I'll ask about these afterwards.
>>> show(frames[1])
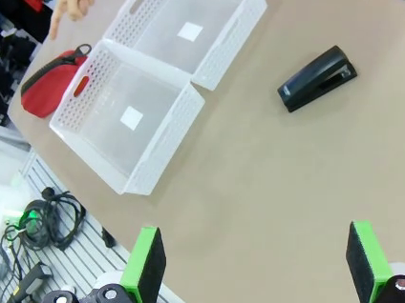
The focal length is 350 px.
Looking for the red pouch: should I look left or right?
Left

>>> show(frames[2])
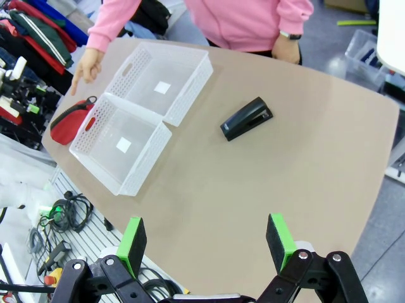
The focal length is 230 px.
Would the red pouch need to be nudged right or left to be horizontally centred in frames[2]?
Right

